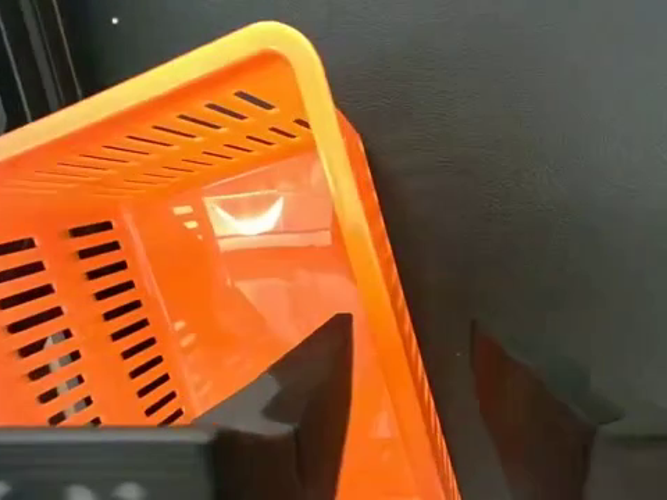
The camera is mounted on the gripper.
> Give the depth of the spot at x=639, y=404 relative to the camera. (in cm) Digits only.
6.0
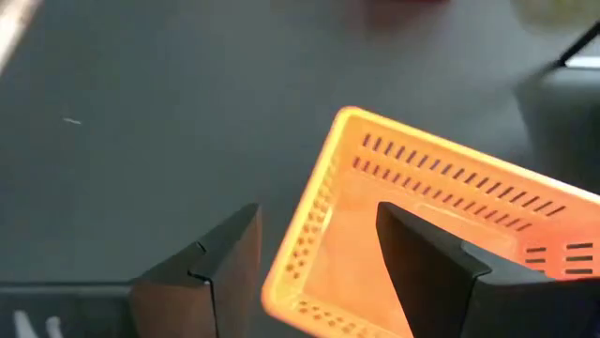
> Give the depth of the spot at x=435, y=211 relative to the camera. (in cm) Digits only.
20.6
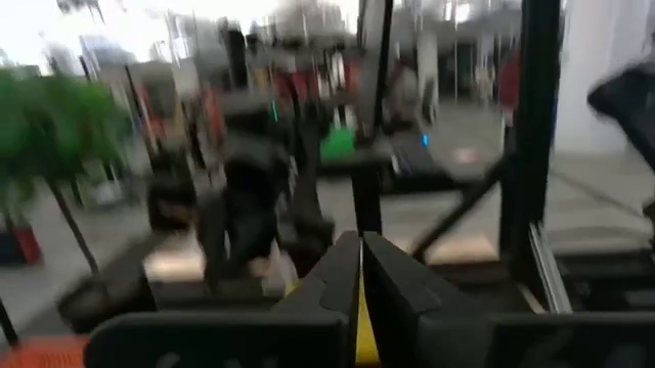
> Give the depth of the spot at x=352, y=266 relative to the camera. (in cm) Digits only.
7.8
